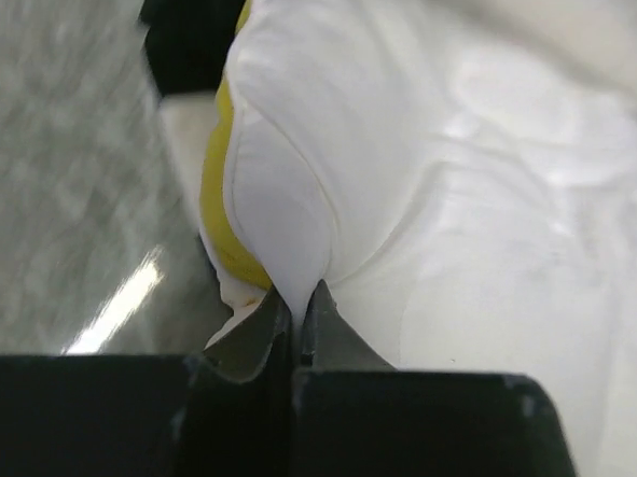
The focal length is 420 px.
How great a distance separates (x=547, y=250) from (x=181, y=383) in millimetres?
230

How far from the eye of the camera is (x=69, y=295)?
0.211 meters

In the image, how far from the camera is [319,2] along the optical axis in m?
0.170

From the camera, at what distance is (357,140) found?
18.6 centimetres

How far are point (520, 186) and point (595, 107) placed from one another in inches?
2.21

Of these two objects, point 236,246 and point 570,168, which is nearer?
point 236,246

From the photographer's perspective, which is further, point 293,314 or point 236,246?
point 236,246

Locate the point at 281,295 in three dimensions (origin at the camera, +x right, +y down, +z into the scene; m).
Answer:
(-0.011, 0.017, 0.125)

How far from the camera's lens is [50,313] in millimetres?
208

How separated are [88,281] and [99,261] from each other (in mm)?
11

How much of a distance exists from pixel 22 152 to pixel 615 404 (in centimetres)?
33.1

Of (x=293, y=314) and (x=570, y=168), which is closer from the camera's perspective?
(x=293, y=314)

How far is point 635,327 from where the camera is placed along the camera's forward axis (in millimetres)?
223

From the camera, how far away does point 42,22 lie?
8.48 inches

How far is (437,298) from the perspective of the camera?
210 millimetres

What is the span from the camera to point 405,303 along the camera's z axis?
0.206m

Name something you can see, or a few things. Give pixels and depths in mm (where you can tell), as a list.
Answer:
- white pillow [443, 192]: 214 mm
- yellow band [219, 202]

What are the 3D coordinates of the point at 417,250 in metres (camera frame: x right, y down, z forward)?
(0.049, 0.006, 0.210)
